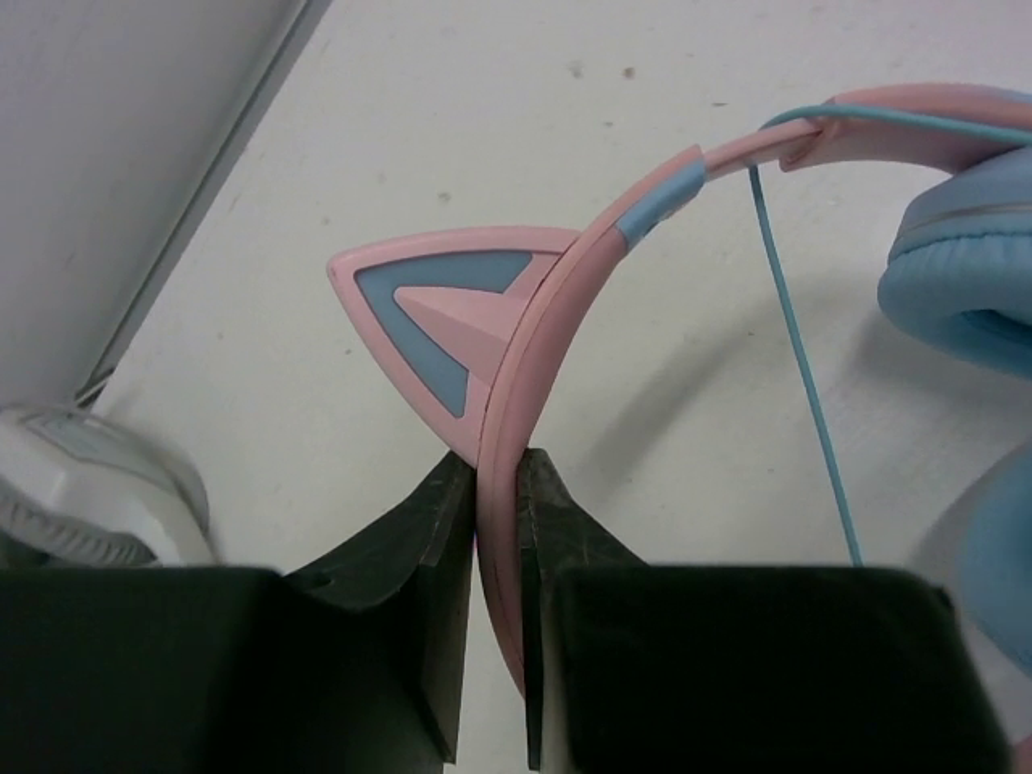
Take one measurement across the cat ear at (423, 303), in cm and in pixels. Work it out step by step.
Real size ≈ 4.3 cm
Endpoints: (332, 262), (508, 341)
Size in the image = sqrt((508 - 332)^2 + (341 - 262)^2) = 193 px
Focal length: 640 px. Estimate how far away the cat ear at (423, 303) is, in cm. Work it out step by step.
Distance = focal length * real size / size in the image = 640 * 4.3 / 193 = 14.3 cm
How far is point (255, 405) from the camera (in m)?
0.376
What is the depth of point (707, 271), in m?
0.261
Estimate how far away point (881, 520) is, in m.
0.223
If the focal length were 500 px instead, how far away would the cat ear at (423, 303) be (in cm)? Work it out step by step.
Distance = focal length * real size / size in the image = 500 * 4.3 / 193 = 11.1 cm
